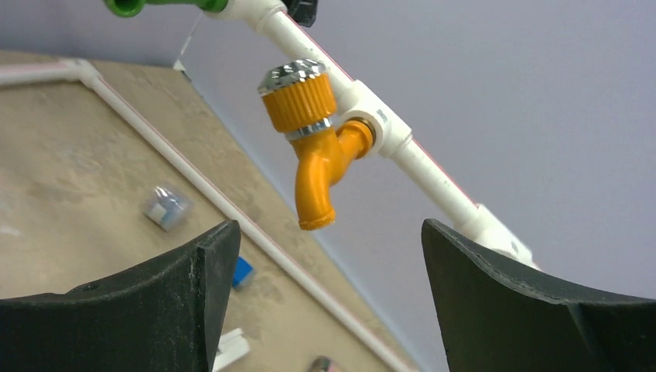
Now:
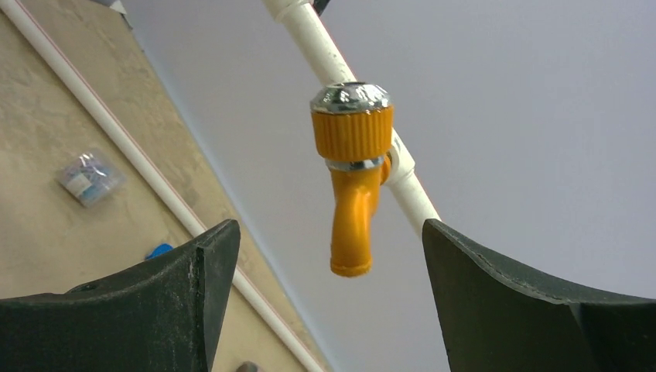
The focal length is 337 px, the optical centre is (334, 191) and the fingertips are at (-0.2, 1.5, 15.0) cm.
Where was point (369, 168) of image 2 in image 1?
[316, 132]
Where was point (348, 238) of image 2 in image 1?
[306, 196]
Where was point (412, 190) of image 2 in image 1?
[413, 157]
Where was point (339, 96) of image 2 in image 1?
[271, 75]
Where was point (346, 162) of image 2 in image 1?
[295, 131]
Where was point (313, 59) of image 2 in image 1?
[294, 56]
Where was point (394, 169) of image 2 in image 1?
[381, 137]
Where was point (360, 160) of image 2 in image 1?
[304, 126]
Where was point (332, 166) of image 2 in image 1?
[288, 138]
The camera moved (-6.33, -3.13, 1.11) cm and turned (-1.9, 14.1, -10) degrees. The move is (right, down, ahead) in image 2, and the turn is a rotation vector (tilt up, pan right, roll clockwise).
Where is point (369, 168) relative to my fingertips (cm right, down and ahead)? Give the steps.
Same point in image 1: (316, 132)
Lens distortion: small
Without the rotation = (316, 132) rotated by (1.9, -14.1, 10) degrees = (242, 108)
Shift in x = 242 - 369 = -127 px
Pixels from centre = 242 - 334 = -92 px
Depth = (focal length * move right - pixels from centre * move ahead) / shift = (337 * (-6.33) - (-92) * 1.11) / (-127) = (-2133.21 - (-102.12)) / (-127) = -2031.09 / (-127) = 16.0 cm
Right of the camera = (x - centre x) * depth / focal length = (369 - 334) * 16.0 / 337 = 1.7 cm
Down from the camera = (y - centre y) * depth / focal length = (168 - 191) * 16.0 / 337 = -1.1 cm
From the fingertips = (right, down, depth) - fingertips = (1.7, -1.1, 16.0) - (-0.2, 1.5, 15.0) = (1.9, -2.6, 1.0) cm
Between the fingers? no
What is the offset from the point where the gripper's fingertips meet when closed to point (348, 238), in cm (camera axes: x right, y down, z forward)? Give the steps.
Same point in image 1: (306, 196)
Lens distortion: small
Without the rotation = (306, 196) rotated by (1.9, -14.1, 10) degrees = (220, 172)
Shift in x = 220 - 348 = -128 px
Pixels from centre = 220 - 334 = -114 px
Depth = (focal length * move right - pixels from centre * move ahead) / shift = (337 * (-6.33) - (-114) * 1.11) / (-128) = (-2133.21 - (-126.54)) / (-128) = -2006.67 / (-128) = 15.7 cm
Right of the camera = (x - centre x) * depth / focal length = (348 - 334) * 15.7 / 337 = 0.7 cm
Down from the camera = (y - centre y) * depth / focal length = (238 - 191) * 15.7 / 337 = 2.2 cm
From the fingertips = (right, down, depth) - fingertips = (0.7, 2.2, 15.7) - (-0.2, 1.5, 15.0) = (0.9, 0.7, 0.7) cm
Between the fingers? yes
